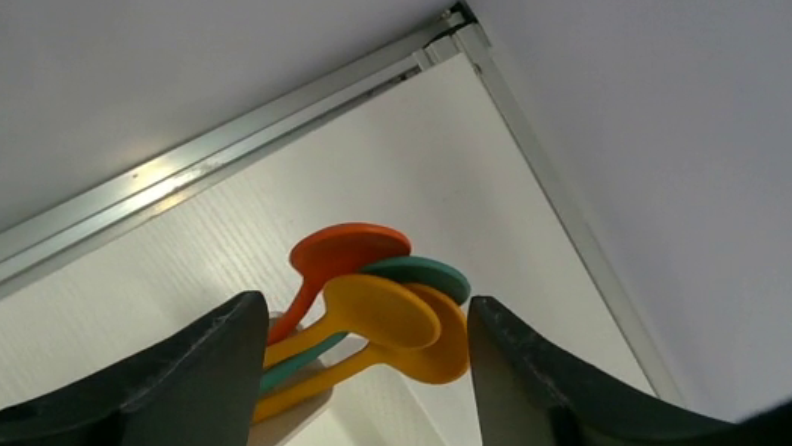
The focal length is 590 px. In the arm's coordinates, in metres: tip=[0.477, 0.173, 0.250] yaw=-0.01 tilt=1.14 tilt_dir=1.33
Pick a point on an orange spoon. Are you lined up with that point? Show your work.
Orange spoon: at (336, 251)
Spot straight below the gripper: (272, 323)
Gap right in the picture ≈ 0.008 m
Gap up in the picture ≈ 0.022 m
Picture right, in the arm's axes = (cos(yaw), sin(yaw)) = (cos(-0.01), sin(-0.01)) = (1.000, -0.010)
Picture up, in the arm's axes = (-sin(yaw), cos(yaw)) = (0.010, 1.000)
Move = gap right × picture right + gap up × picture up = 0.008 × (1.000, -0.010) + 0.022 × (0.010, 1.000) = (0.008, 0.022) m
Target = tip + move = (0.477, 0.173) + (0.008, 0.022) = (0.485, 0.195) m
Distance to move = √(0.008² + 0.022²) = 0.023 m
Lined up (within 0.02 m)? 0.023 ≥ 0.02, so no
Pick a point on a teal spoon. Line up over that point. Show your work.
Teal spoon: at (410, 268)
Spot straight below the gripper: (272, 323)
Gap right in the picture ≈ 0.029 m
Gap up in the picture ≈ 0.016 m
Picture right, in the arm's axes = (cos(yaw), sin(yaw)) = (cos(-0.01), sin(-0.01)) = (1.000, -0.010)
Picture up, in the arm's axes = (-sin(yaw), cos(yaw)) = (0.010, 1.000)
Move = gap right × picture right + gap up × picture up = 0.029 × (1.000, -0.010) + 0.016 × (0.010, 1.000) = (0.029, 0.016) m
Target = tip + move = (0.477, 0.173) + (0.029, 0.016) = (0.506, 0.189) m
Distance to move = √(0.029² + 0.016²) = 0.033 m
Lined up to begin with (within 0.02 m)? 0.033 ≥ 0.02, so no
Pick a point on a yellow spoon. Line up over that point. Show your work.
Yellow spoon: at (443, 362)
Spot straight below the gripper: (272, 323)
Gap right in the picture ≈ 0.051 m
Gap up in the picture ≈ -0.013 m
Picture right, in the arm's axes = (cos(yaw), sin(yaw)) = (cos(-0.01), sin(-0.01)) = (1.000, -0.010)
Picture up, in the arm's axes = (-sin(yaw), cos(yaw)) = (0.010, 1.000)
Move = gap right × picture right + gap up × picture up = 0.051 × (1.000, -0.010) + (-0.013) × (0.010, 1.000) = (0.051, -0.014) m
Target = tip + move = (0.477, 0.173) + (0.051, -0.014) = (0.528, 0.159) m
Distance to move = √(0.051² + (-0.014)²) = 0.053 m
Lined up to begin with (within 0.02 m)? 0.053 ≥ 0.02, so no
